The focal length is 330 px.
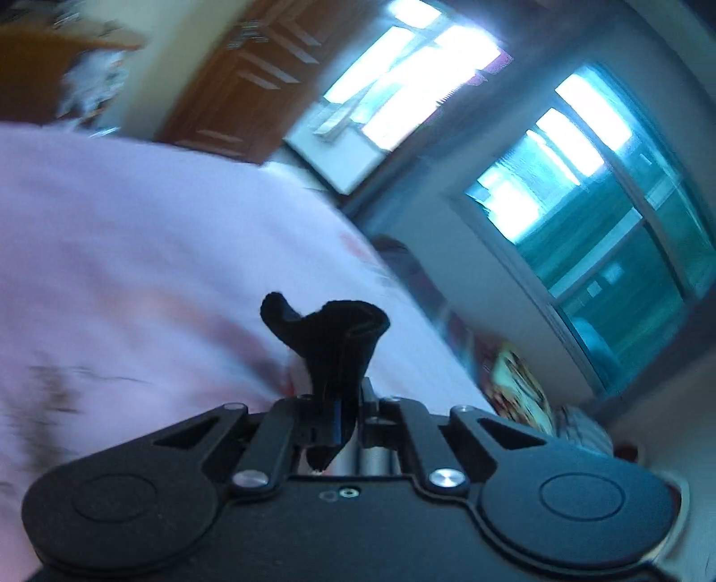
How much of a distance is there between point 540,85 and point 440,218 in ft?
3.40

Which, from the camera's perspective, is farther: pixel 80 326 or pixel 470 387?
pixel 470 387

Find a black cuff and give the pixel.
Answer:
(331,340)

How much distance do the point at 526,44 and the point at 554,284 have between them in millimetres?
1435

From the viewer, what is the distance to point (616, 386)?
1.61 m

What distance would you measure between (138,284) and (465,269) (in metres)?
1.81

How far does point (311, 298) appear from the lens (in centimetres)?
32.6

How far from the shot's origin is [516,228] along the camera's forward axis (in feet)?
5.87

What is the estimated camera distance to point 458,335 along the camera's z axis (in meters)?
1.59

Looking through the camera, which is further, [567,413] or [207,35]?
[567,413]

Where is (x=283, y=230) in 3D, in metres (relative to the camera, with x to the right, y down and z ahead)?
(-0.077, -0.084, 0.369)

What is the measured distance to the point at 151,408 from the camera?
147 mm

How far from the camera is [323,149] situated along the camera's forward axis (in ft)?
10.83

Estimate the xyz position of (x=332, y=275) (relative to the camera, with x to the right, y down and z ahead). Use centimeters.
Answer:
(-2.0, -3.3, 39.1)

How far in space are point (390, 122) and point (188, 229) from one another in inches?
125.51

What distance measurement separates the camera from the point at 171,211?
0.802 feet

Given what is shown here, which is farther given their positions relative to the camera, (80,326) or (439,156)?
(439,156)

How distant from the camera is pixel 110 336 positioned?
14.9 centimetres
